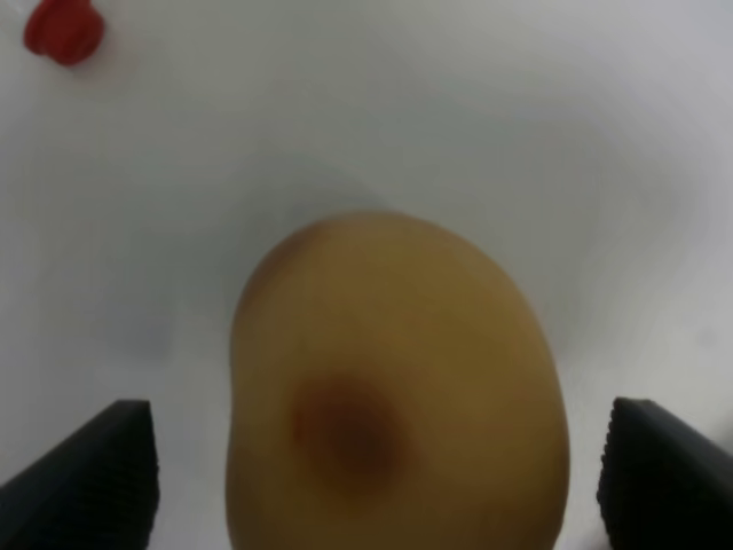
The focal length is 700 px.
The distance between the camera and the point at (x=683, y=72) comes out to 5 inches.
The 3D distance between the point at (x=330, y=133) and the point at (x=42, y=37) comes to 2 inches.
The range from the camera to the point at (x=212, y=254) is 6 inches.
